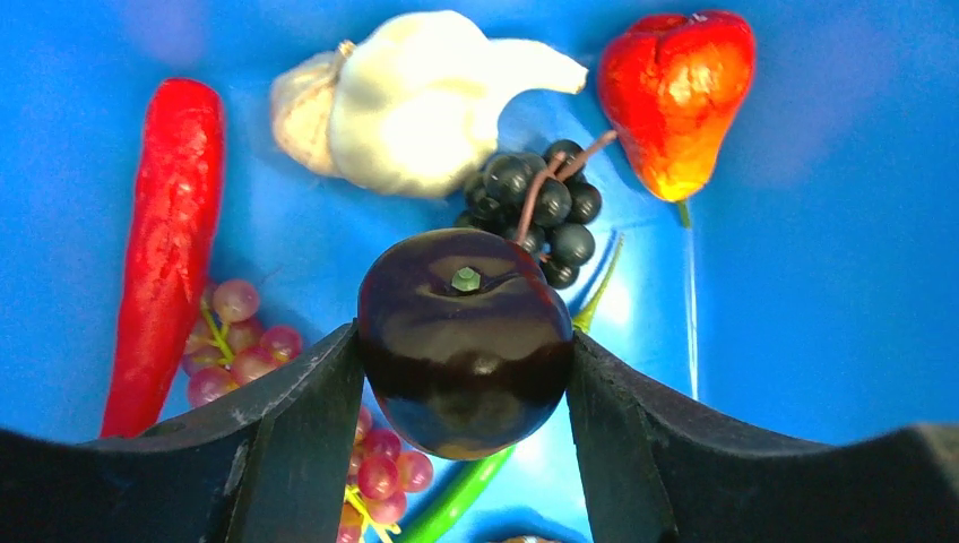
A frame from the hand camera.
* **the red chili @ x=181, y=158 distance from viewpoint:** 18.4 cm
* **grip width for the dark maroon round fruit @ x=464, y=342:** 5.4 cm
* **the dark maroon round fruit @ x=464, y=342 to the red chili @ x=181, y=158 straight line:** 14.1 cm
